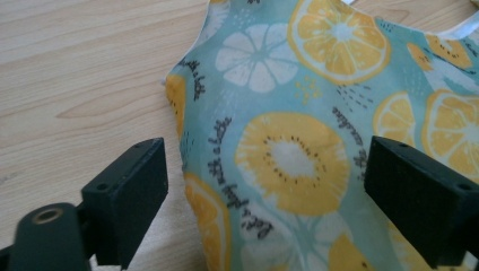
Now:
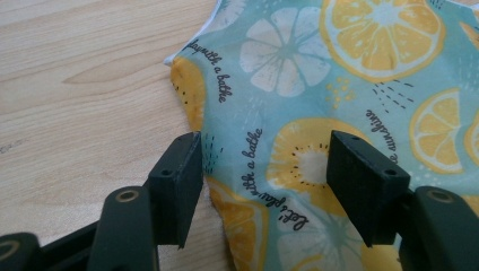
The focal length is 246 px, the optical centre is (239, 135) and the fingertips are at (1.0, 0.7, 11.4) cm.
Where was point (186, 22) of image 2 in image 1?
[170, 58]
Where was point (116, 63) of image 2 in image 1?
[106, 98]
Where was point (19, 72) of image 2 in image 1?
[15, 109]
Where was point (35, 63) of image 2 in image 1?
[30, 100]
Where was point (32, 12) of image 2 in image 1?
[27, 52]
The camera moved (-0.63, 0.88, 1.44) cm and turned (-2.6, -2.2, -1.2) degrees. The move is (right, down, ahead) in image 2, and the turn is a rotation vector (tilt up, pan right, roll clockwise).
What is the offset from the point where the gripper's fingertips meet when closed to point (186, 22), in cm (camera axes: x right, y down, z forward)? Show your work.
Match in image 1: (170, 58)
Lens distortion: small
Without the rotation = (170, 58) rotated by (2.6, 2.2, 1.2) degrees = (181, 45)
Shift in y = 45 − 22 = 23 px
Pixels from centre = 45 − 135 = -90 px
Depth = (focal length × move down − pixels from centre × move ahead) / shift = (246 × 0.88 − (-90) × 1.44) / 23 = (216.48 − (-129.6)) / 23 = 346.08 / 23 = 15.0 cm
Right of the camera = (x − centre x) × depth / focal length = (186 − 239) × 15.0 / 246 = -3.2 cm
Down from the camera = (y − centre y) × depth / focal length = (22 − 135) × 15.0 / 246 = -6.9 cm
Offset = (right, down, depth) − fingertips = (-3.2, -6.9, 15.0) − (1.0, 0.7, 11.4) = (-4.2, -7.6, 3.6) cm
Between the fingers? no
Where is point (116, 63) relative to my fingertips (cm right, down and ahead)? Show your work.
Match in image 1: (106, 98)
Lens distortion: small
Without the rotation = (106, 98) rotated by (2.6, 2.2, 1.2) degrees = (118, 85)
Shift in y = 85 − 63 = 22 px
Pixels from centre = 85 − 135 = -50 px
Depth = (focal length × move down − pixels from centre × move ahead) / shift = (246 × 0.88 − (-50) × 1.44) / 22 = (216.48 − (-72)) / 22 = 288.48 / 22 = 13.1 cm
Right of the camera = (x − centre x) × depth / focal length = (116 − 239) × 13.1 / 246 = -6.5 cm
Down from the camera = (y − centre y) × depth / focal length = (63 − 135) × 13.1 / 246 = -3.8 cm
Offset = (right, down, depth) − fingertips = (-6.5, -3.8, 13.1) − (1.0, 0.7, 11.4) = (-7.5, -4.5, 1.7) cm
Between the fingers? no
